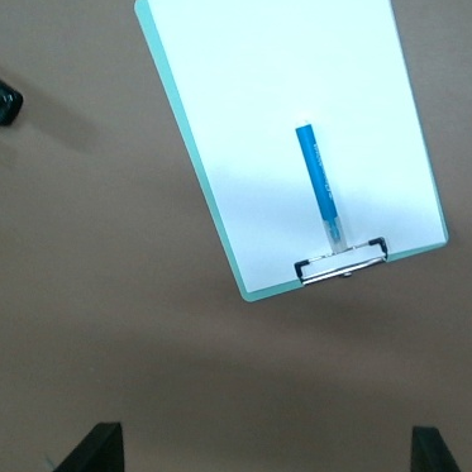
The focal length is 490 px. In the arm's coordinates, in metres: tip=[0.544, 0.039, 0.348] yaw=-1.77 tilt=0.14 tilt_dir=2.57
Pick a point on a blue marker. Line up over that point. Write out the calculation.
Blue marker: at (305, 132)
Where the gripper would land: (307, 236)
Offset right in the image ≈ 0.001 m
Offset up in the image ≈ 0.102 m
Image right, in the arm's axes = (cos(yaw), sin(yaw)) = (cos(-1.77), sin(-1.77)) = (-0.198, -0.980)
Image up, in the arm's axes = (-sin(yaw), cos(yaw)) = (0.980, -0.198)
Move = offset right × image right + offset up × image up = 0.001 × (-0.198, -0.980) + 0.102 × (0.980, -0.198) = (0.100, -0.021) m
Goal = tip + move = (0.544, 0.039) + (0.100, -0.021) = (0.644, 0.018) m
Length of the move = √(0.100² + (-0.021)²) = 0.102 m
Lined up before moving (within 0.02 m)? 0.102 ≥ 0.02, so no
